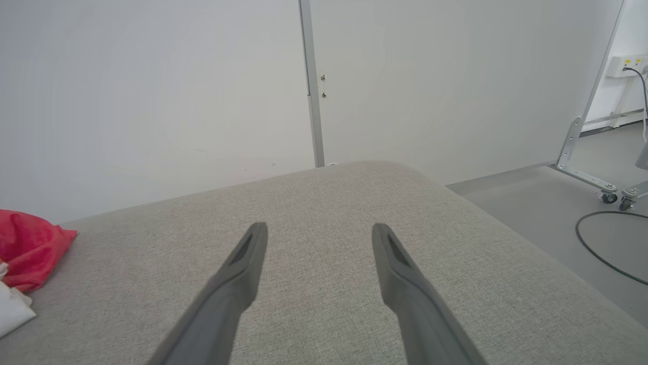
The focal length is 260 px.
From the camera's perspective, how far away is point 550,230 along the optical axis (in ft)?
2.852

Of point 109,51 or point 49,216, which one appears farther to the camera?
point 49,216

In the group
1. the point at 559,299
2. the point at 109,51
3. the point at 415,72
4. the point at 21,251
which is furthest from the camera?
the point at 415,72

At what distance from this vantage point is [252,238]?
0.316ft

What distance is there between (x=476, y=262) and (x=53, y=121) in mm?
665

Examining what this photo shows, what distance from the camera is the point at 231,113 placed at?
1.750ft

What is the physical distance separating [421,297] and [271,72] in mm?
536

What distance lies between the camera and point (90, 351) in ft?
0.602

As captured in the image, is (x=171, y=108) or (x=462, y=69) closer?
(x=171, y=108)

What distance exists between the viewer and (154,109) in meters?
0.484

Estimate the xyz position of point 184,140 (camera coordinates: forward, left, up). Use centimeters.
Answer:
(52.3, 28.0, 8.4)

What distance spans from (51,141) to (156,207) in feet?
0.914

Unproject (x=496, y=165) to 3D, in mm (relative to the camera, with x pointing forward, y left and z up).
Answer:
(906, -581, 57)

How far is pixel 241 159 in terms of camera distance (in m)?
0.580

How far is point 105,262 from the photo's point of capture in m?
0.264

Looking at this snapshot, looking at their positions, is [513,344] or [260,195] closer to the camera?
[513,344]

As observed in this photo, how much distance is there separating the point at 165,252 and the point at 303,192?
18.2 centimetres

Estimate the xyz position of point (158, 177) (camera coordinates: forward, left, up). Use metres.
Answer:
(0.535, 0.341, 0.010)

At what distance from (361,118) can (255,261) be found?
24.34 inches

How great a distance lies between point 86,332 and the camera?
0.197m

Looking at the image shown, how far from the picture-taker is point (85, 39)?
40.5cm

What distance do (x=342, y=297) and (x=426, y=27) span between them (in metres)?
0.653

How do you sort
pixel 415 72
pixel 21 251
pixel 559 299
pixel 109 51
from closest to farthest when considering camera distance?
pixel 559 299, pixel 21 251, pixel 109 51, pixel 415 72
